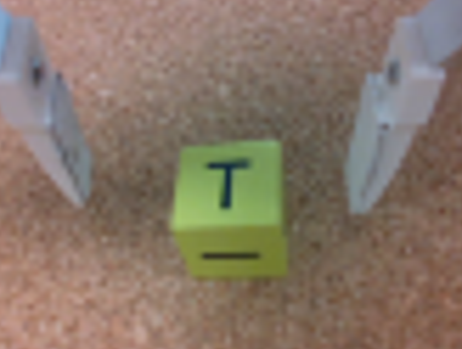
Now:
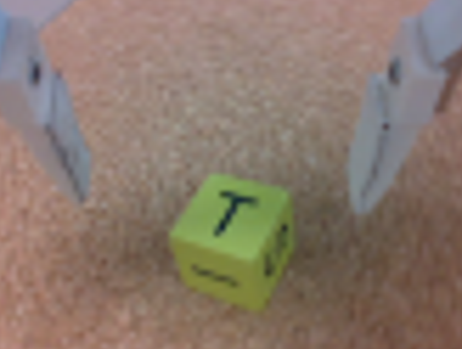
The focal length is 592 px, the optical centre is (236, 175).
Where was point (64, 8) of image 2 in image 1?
out of view
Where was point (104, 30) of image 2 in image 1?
out of view
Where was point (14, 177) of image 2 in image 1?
out of view
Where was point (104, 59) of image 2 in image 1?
out of view
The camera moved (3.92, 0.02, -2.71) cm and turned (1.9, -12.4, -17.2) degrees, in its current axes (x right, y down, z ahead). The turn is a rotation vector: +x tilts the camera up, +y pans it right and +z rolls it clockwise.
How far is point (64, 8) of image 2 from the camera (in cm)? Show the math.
Same point in image 1: out of view, so can't triangulate
Estimated depth ≈ 40.6 cm
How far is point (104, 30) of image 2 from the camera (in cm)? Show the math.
Same point in image 1: out of view, so can't triangulate
Estimated depth ≈ 38.3 cm
